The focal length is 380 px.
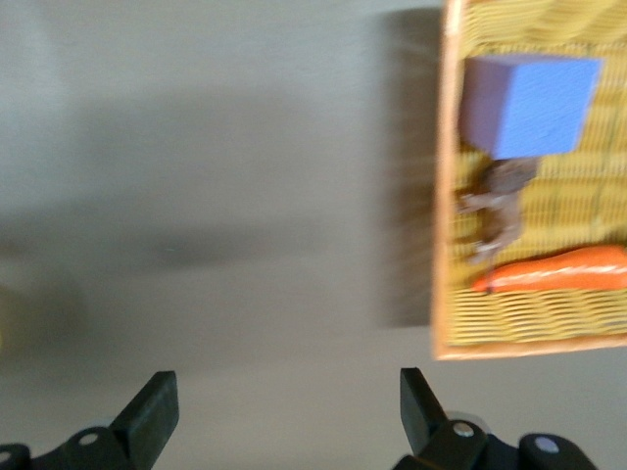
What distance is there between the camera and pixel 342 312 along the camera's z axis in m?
0.376

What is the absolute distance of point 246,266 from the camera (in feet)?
1.152

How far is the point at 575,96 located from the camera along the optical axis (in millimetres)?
245

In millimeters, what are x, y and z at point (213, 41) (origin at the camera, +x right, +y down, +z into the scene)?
(-77, -147, 283)

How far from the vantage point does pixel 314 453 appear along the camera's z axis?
1.455 feet

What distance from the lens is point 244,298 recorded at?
363 millimetres

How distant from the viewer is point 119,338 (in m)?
0.368

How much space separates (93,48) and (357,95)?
0.201 m

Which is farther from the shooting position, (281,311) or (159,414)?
(281,311)

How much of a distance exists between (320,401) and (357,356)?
0.070m

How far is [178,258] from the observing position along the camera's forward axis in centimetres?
34.3

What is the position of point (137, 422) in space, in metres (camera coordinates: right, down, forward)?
(-0.054, 0.057, 0.115)

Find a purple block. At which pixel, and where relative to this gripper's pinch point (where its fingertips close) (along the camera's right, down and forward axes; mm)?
(529, 103), offset (150, -146, 80)

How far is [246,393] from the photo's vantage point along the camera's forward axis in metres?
0.404

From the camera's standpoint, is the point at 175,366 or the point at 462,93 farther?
the point at 175,366

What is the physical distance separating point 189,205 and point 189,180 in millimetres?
22

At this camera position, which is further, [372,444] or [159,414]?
[372,444]

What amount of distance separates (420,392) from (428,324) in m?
0.277

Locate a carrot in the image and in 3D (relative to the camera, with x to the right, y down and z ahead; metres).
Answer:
(558, 269), at (0.225, 0.031, 0.348)
